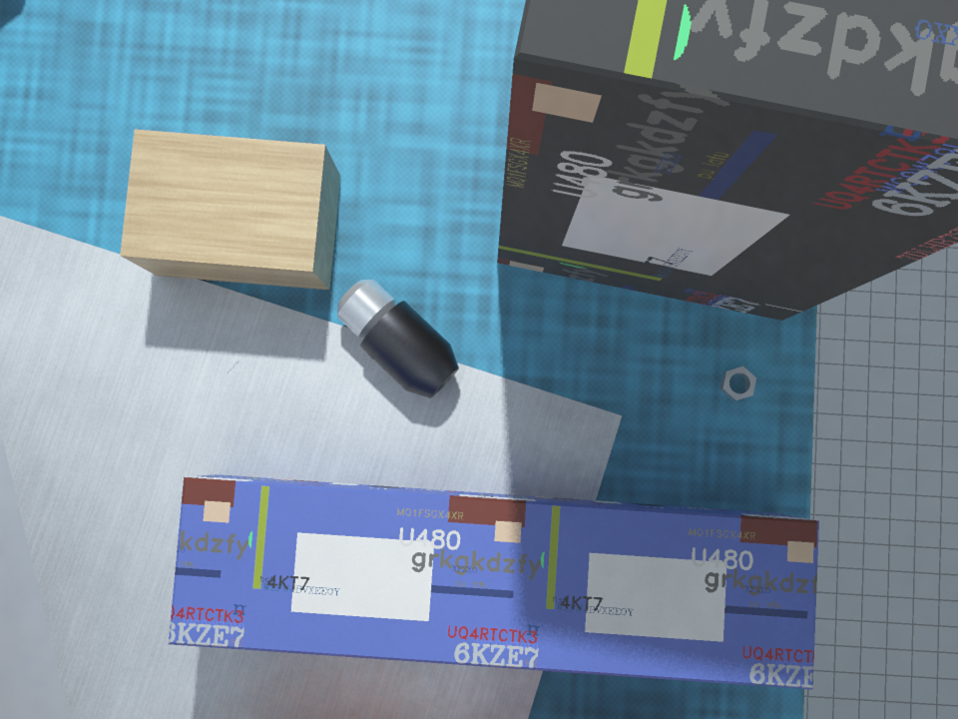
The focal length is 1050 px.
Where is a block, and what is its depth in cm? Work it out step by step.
Pixel: (232, 209)
Edges: (127, 200), (335, 217)
Apparent span = sqrt((335 - 127)^2 + (217 - 200)^2) = 209 px
Physical span: about 6.1 cm
Depth = focal length * physical span / apparent span = 1050 * 6.1 / 209 = 30.6 cm
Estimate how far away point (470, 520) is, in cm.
29.3
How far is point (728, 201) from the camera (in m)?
0.217
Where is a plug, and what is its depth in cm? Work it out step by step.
Pixel: (398, 339)
Edges: (347, 290), (445, 383)
Apparent span = sqrt((445 - 347)^2 + (383 - 290)^2) = 135 px
Physical span: about 4.1 cm
Depth = focal length * physical span / apparent span = 1050 * 4.1 / 135 = 31.9 cm
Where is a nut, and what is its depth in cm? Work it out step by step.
Pixel: (746, 376)
Edges: (720, 389), (756, 378)
Apparent span = sqrt((756 - 720)^2 + (389 - 378)^2) = 38 px
Physical span: about 1.2 cm
Depth = focal length * physical span / apparent span = 1050 * 1.2 / 38 = 33.2 cm
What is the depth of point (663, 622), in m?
0.291
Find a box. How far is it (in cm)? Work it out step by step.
Pixel: (496, 580)
Edges: (177, 558), (815, 602)
Apparent span = sqrt((815 - 177)^2 + (602 - 558)^2) = 640 px
Physical span: about 17.7 cm
Depth = focal length * physical span / apparent span = 1050 * 17.7 / 640 = 29.0 cm
